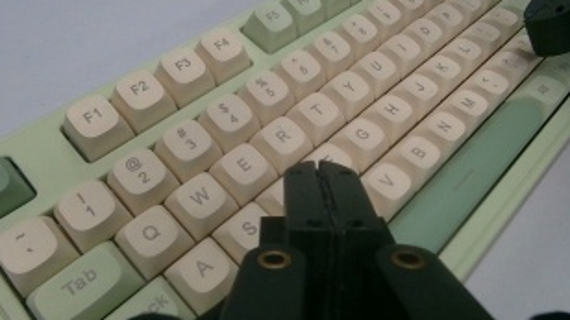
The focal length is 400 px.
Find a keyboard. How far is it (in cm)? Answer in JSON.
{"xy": [376, 74], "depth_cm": 16.7}
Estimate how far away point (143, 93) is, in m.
0.14
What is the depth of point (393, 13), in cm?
18.7
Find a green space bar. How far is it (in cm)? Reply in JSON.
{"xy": [424, 224], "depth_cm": 13.4}
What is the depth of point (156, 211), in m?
0.12
